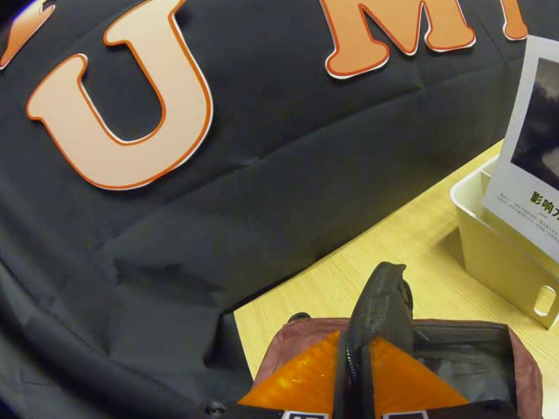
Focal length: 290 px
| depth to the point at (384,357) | 9.9 centimetres |
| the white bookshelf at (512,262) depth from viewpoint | 27.7 centimetres |
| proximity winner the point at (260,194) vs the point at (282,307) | the point at (260,194) |
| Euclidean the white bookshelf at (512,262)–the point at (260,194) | 41.4 centimetres |
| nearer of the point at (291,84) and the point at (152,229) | the point at (291,84) |
